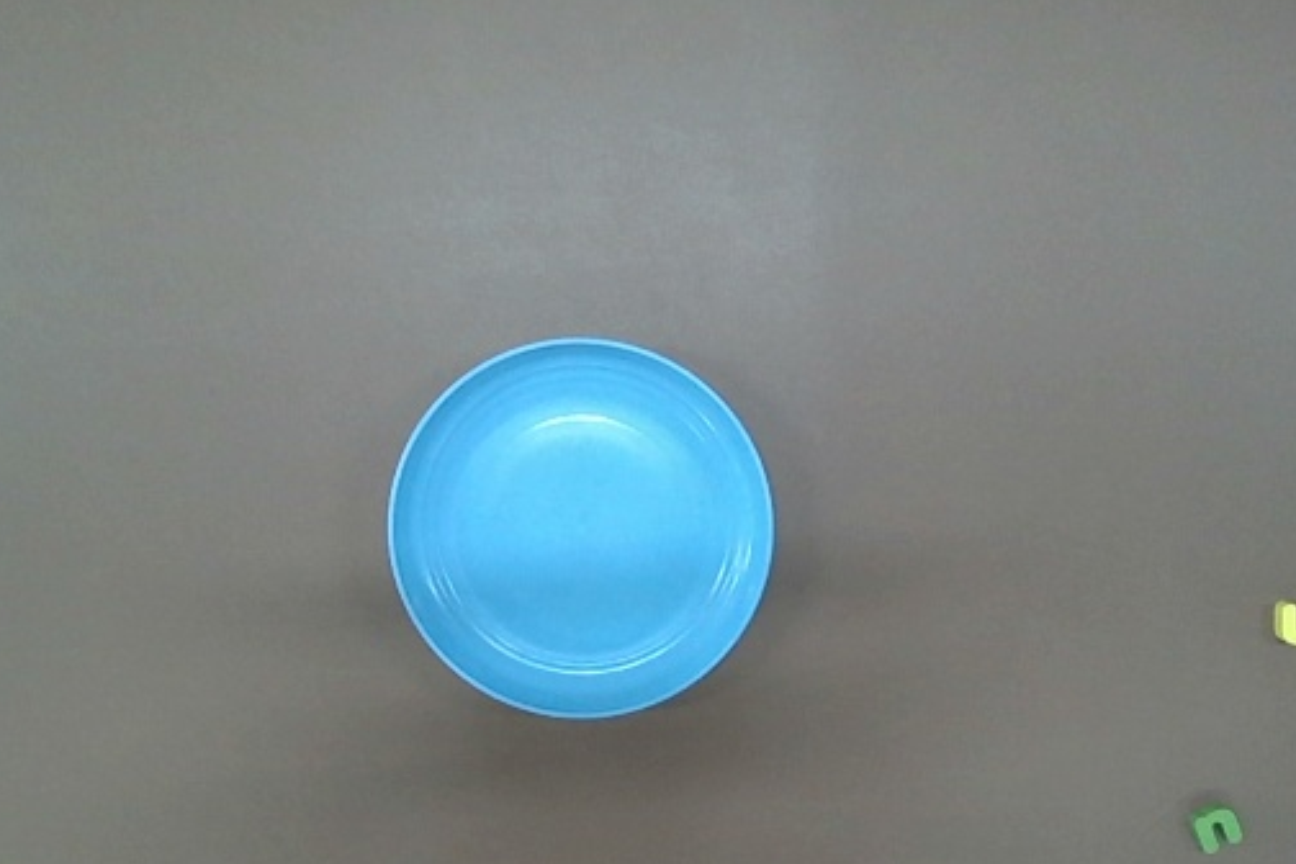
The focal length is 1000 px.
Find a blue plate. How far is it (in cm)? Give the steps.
Location: (579, 505)
Endpoints: (389, 528), (772, 528)
Size in the image = 772 − 389 = 383 px
Actual size ≈ 19.6 cm
Depth = focal length × actual size / size in the image = 1000 × 19.6 / 383 = 51.2 cm
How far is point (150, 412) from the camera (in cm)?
52.1
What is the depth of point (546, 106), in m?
0.50
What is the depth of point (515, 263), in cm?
51.1
